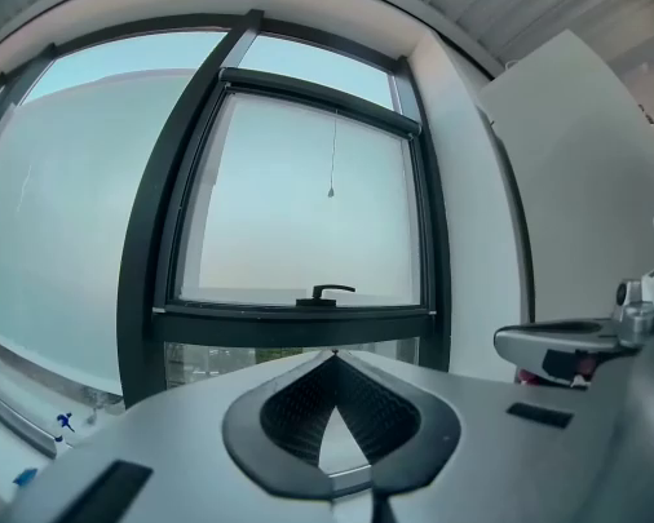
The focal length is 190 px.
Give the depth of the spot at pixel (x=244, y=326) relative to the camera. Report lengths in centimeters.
45.4 centimeters.

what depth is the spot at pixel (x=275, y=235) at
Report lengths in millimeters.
574 millimeters.

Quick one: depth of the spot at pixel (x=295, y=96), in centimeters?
58.3 centimeters.

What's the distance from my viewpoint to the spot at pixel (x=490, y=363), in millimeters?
431 millimeters.

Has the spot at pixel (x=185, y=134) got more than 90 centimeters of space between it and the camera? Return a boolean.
False

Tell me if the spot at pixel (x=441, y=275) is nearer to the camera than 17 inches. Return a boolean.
False

